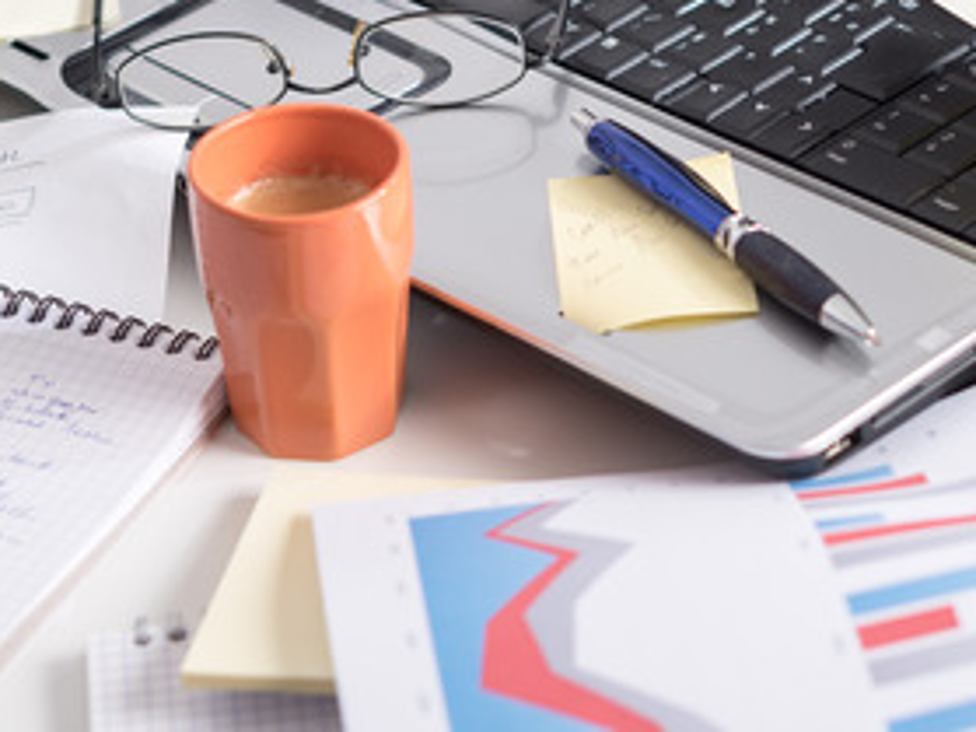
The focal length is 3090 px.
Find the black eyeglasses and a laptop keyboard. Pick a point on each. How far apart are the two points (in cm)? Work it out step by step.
Black eyeglasses: at (369, 61), depth ≈ 76.3 cm
Laptop keyboard: at (697, 8), depth ≈ 77.6 cm
Offset in the image plane ≈ 8.3 cm
Depth offset = 77.6 − 76.3 = 1.3 cm
Total distance = √(offset in the image plane² + depth offset²) = √(8.3² + 1.3²) = 8.4 cm
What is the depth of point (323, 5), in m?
0.79
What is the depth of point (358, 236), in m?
0.64
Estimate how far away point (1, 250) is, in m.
0.71
